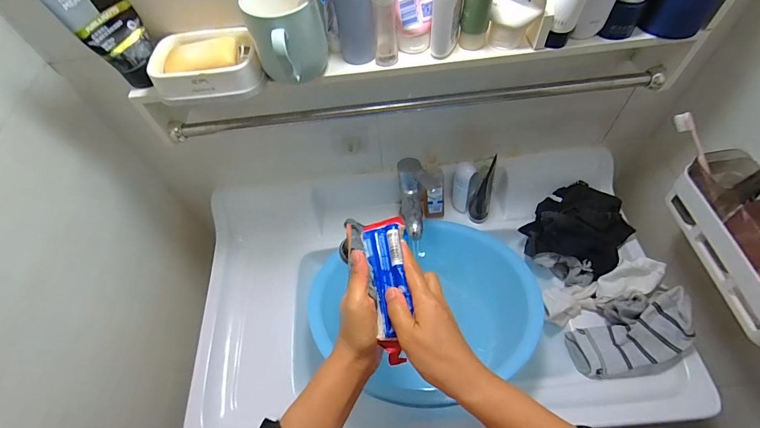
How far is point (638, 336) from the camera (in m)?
0.552
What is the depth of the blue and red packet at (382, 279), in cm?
38.1
